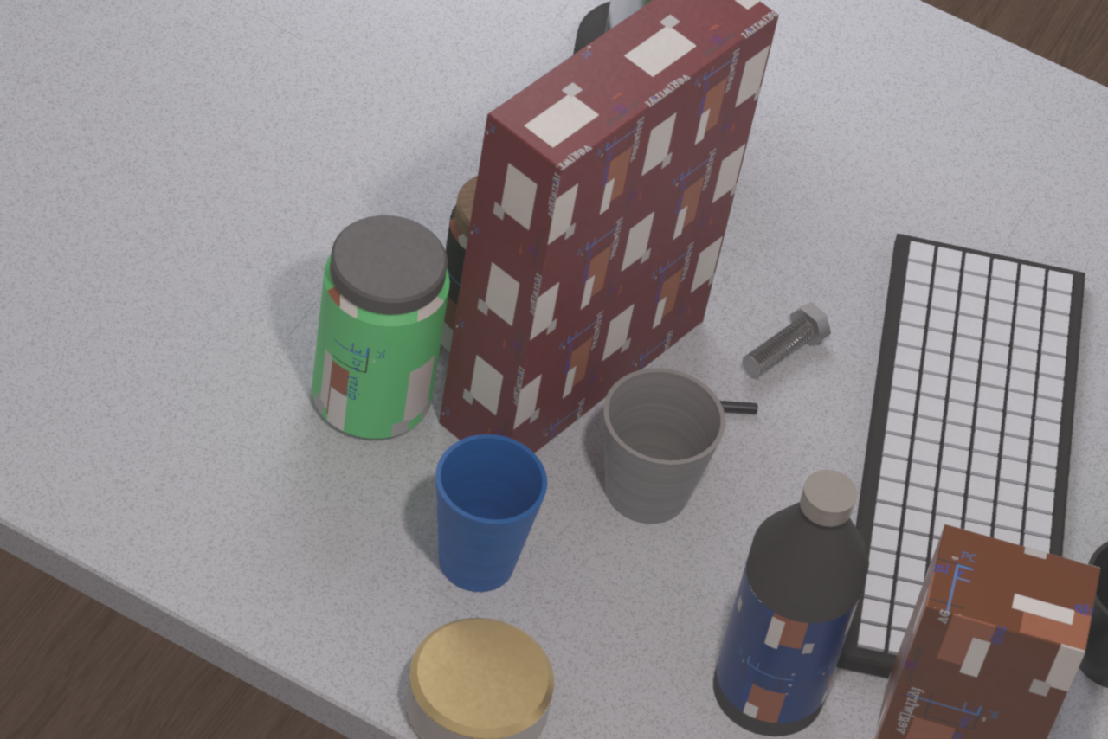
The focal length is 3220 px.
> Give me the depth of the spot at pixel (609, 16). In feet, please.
7.3 feet
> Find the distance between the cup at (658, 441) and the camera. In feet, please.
6.7 feet
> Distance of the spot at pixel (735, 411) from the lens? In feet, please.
6.8 feet
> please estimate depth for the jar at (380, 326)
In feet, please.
6.4 feet
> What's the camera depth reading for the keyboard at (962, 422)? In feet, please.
6.8 feet
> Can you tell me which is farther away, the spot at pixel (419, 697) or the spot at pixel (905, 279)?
the spot at pixel (905, 279)
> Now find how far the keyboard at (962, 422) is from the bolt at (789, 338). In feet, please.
0.4 feet
